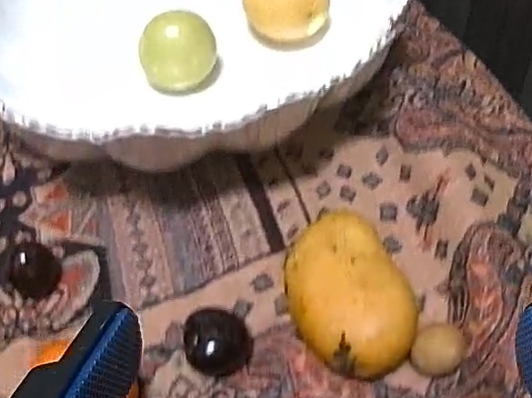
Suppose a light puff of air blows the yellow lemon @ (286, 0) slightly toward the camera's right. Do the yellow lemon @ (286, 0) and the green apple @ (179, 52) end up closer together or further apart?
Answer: further apart
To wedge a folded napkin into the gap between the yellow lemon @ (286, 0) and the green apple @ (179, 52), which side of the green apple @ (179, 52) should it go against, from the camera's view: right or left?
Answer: right
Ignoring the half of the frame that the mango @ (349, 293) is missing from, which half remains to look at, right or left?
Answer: right
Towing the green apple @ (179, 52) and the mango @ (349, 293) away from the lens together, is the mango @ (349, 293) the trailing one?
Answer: yes
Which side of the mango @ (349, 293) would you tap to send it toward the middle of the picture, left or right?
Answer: right
